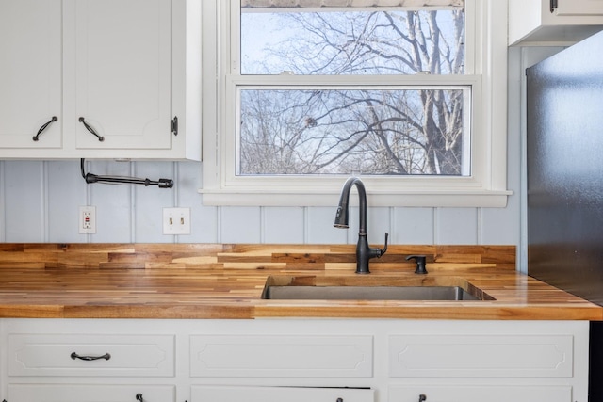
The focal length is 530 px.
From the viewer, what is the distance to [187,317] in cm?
149

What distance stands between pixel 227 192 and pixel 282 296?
0.46m

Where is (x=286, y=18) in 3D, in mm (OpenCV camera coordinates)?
(-60, -755, 2201)

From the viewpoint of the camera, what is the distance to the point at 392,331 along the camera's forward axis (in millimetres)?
1506

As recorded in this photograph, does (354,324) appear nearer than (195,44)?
Yes

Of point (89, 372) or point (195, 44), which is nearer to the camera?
point (89, 372)

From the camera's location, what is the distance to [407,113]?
7.15 feet

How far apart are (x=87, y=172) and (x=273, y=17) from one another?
0.98 metres

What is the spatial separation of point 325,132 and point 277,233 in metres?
0.46

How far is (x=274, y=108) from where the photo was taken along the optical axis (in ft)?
7.21

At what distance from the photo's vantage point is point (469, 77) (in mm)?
2137

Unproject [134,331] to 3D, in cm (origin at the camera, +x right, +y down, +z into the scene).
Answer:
(-47, 37, 151)

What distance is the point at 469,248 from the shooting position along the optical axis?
2.11m

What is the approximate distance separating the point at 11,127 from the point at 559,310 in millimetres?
1811

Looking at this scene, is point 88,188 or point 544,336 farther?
point 88,188

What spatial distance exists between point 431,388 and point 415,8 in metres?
1.48

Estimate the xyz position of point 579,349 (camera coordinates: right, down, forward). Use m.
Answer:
(0.78, 0.42, 1.49)

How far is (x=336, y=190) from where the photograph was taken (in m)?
2.10

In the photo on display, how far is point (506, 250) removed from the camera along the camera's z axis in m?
2.11

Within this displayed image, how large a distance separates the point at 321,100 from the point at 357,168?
0.32 meters

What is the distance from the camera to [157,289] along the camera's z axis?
172 centimetres
